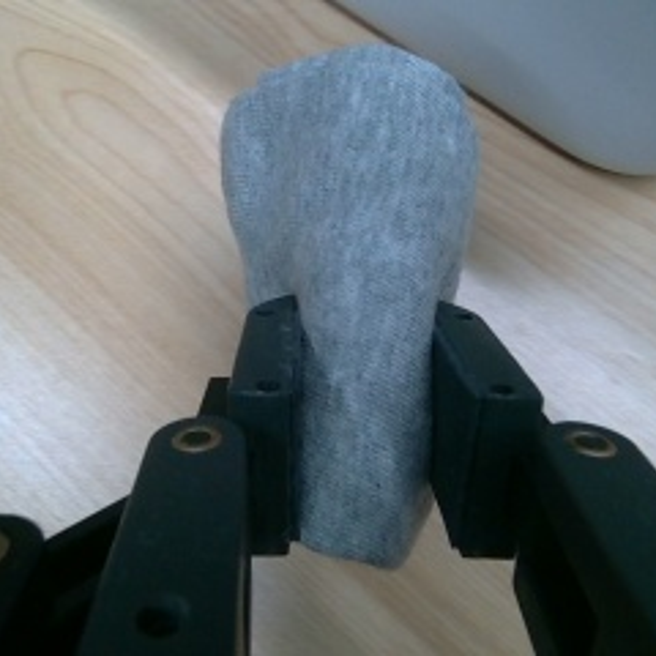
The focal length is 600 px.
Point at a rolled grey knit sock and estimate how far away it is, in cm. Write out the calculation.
Position in the image: (353, 274)
Edge pixels: (349, 47), (349, 558)
Apparent size = 558 − 47 = 511 px
True size ≈ 7.4 cm
Distance = focal length × true size / apparent size = 600 × 7.4 / 511 = 8.7 cm
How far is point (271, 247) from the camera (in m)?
0.10
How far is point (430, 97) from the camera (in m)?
0.09
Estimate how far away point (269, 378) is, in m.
0.07
